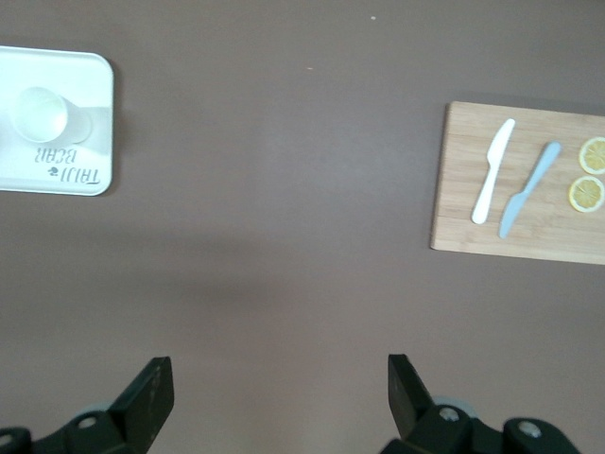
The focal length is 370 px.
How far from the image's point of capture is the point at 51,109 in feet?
1.89

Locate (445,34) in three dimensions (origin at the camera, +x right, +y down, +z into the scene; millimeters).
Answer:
(225, -310, 579)

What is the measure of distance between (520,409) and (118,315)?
2.366ft

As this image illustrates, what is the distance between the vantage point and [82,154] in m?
0.58

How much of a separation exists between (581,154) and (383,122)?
330mm

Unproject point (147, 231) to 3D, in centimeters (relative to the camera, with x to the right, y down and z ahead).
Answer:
(-25.9, 0.5, 60.1)

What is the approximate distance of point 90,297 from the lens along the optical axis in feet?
2.00

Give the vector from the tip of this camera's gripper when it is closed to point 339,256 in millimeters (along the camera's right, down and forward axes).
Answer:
(69, -13, 448)

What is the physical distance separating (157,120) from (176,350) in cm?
38.4

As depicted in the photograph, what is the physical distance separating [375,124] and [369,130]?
14mm

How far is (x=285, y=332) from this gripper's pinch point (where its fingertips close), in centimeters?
47.4

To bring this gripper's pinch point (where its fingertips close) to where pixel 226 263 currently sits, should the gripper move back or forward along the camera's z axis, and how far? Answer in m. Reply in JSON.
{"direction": "forward", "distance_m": 0.445}

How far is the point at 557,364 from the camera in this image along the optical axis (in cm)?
63.8

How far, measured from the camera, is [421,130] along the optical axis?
0.59 m

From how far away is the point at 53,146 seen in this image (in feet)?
1.92

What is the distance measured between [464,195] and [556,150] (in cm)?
16.4

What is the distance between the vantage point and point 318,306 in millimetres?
620

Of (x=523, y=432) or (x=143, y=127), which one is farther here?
(x=143, y=127)

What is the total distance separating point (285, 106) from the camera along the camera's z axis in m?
0.58

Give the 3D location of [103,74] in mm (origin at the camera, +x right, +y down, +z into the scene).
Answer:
(-317, -243, 571)

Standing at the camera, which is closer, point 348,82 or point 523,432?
point 523,432

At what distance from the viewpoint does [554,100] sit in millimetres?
592

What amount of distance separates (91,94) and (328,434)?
2.283ft

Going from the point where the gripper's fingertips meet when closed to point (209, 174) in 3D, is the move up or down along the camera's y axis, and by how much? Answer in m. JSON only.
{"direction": "up", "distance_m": 0.147}
